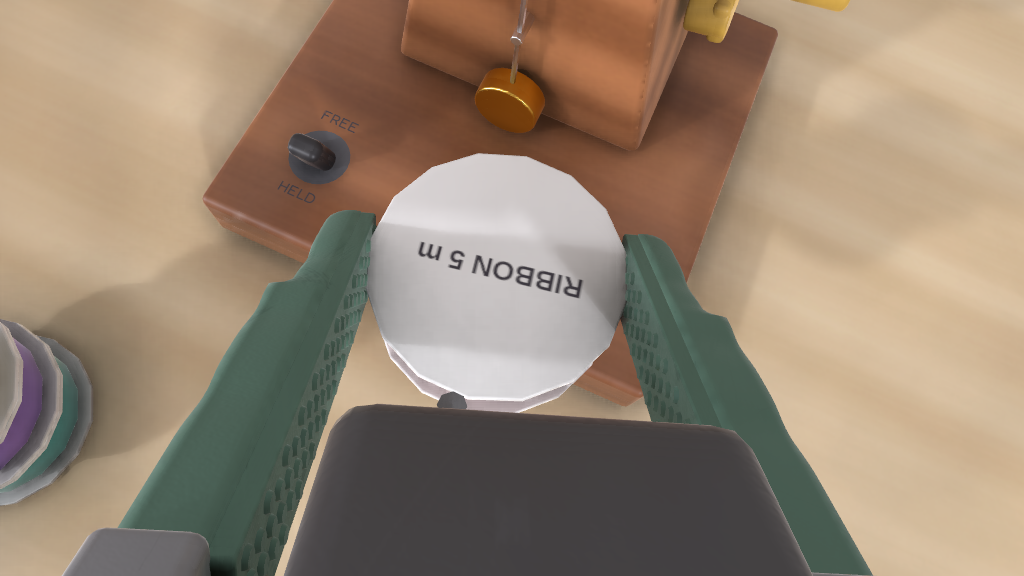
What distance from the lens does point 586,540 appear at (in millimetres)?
41

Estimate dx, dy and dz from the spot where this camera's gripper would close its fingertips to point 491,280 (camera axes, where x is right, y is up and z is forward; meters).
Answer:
(-0.001, -0.007, -0.014)

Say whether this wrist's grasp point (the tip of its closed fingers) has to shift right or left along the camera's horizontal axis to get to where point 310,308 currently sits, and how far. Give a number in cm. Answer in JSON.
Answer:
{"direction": "left", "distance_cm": 3.2}

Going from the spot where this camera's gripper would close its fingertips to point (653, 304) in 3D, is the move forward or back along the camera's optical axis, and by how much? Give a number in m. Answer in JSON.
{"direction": "back", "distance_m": 0.033}

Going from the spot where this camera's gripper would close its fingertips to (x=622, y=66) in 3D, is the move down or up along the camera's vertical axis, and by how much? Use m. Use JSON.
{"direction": "up", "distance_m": 0.062}

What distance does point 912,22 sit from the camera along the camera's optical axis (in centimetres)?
32.6

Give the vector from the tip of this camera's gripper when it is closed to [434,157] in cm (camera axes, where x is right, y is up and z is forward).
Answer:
(-2.5, 4.0, 8.5)

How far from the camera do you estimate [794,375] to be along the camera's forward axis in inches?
10.45

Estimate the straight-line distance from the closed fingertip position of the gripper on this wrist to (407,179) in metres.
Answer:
0.094

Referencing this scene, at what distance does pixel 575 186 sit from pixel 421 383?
0.060 m

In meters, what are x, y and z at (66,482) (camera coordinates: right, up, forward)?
(-0.150, -0.065, 0.231)

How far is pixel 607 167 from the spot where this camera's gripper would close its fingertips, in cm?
10.5

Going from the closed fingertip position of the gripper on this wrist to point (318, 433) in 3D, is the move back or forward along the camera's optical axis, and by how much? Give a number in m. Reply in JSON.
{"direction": "back", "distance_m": 0.054}

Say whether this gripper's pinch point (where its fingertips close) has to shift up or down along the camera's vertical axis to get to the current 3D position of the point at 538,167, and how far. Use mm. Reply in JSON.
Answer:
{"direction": "up", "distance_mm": 21}

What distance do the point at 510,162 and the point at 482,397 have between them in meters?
0.057

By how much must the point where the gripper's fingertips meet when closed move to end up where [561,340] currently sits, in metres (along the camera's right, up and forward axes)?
(0.014, -0.020, -0.017)

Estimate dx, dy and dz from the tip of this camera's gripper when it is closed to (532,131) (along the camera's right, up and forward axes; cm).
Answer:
(1.1, 5.1, 9.2)

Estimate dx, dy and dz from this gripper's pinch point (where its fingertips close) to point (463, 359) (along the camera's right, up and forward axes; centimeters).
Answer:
(-0.7, -2.4, -2.0)

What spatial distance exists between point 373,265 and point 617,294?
0.055 metres

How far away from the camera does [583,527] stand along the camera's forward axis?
42 millimetres
